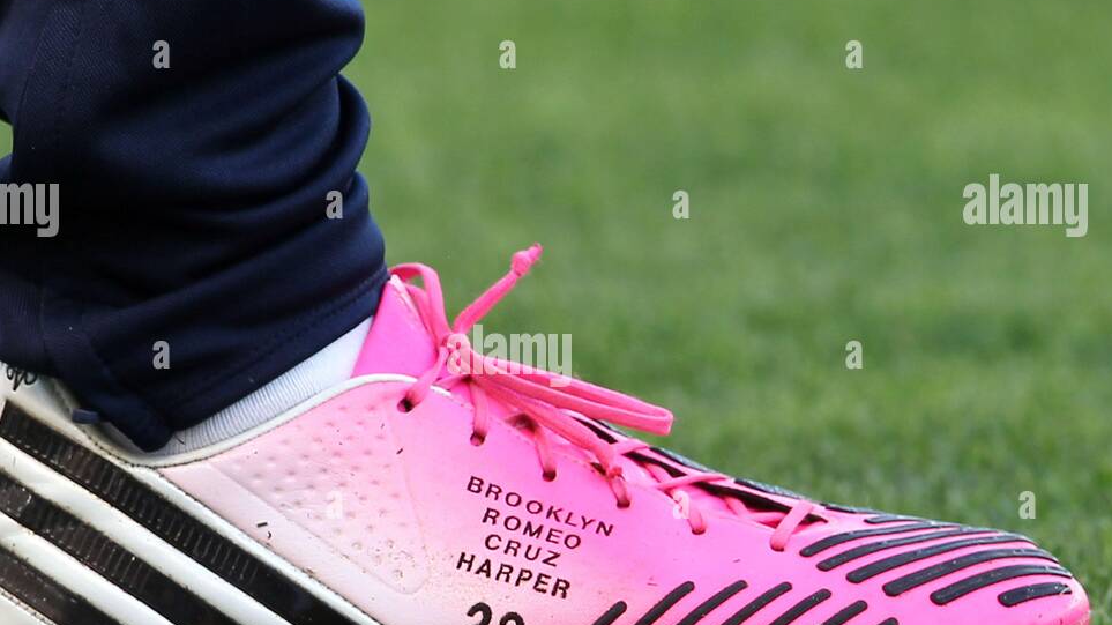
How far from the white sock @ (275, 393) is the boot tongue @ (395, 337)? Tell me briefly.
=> ~3.8 cm
